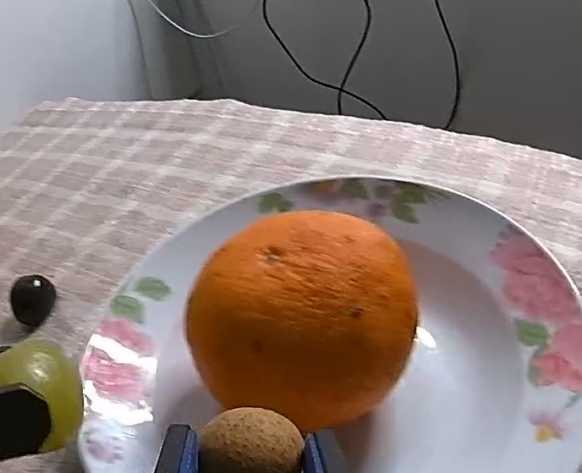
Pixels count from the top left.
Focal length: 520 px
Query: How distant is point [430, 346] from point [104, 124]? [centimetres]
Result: Roughly 33.6 cm in a straight line.
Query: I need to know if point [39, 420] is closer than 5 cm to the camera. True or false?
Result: False.
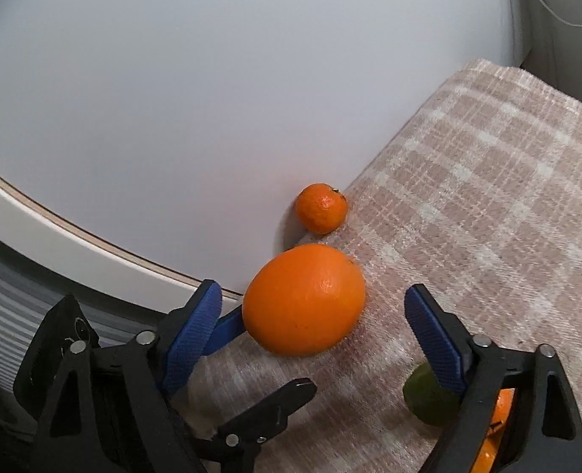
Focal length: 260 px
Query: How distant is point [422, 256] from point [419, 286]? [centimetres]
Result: Roughly 5.1 cm in a straight line.
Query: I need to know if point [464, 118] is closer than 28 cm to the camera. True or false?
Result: True.
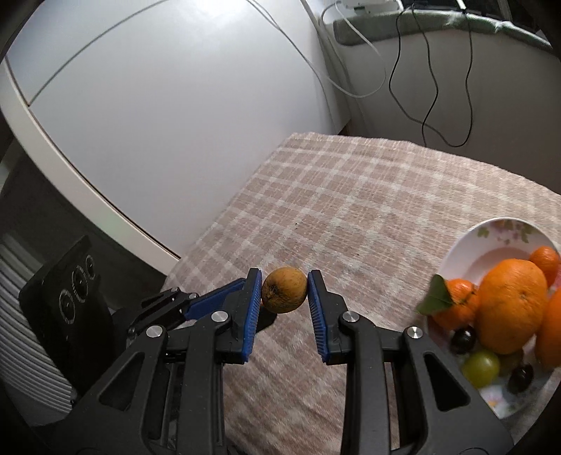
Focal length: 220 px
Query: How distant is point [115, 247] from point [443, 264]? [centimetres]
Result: Roughly 43.5 cm in a straight line.
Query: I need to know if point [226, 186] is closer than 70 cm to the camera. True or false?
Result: True.
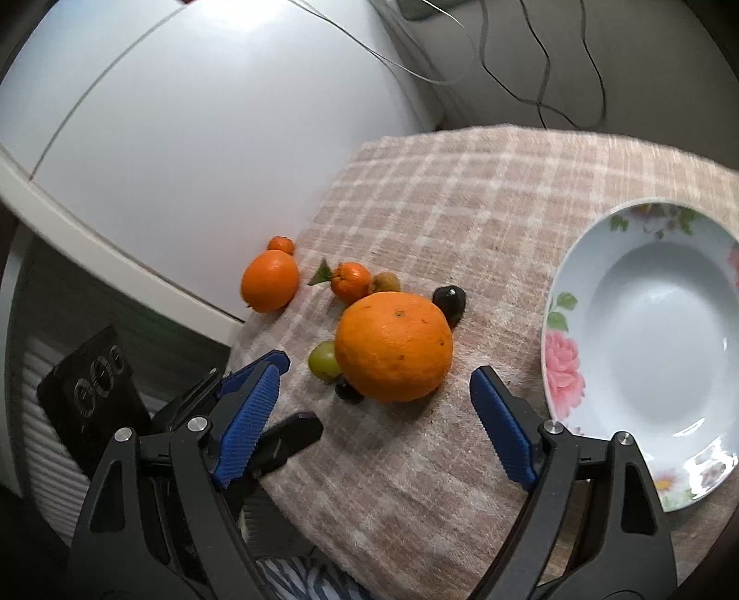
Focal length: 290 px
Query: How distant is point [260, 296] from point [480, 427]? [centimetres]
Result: Roughly 25.6 cm in a straight line.
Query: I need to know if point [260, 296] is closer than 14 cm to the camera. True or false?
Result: False.
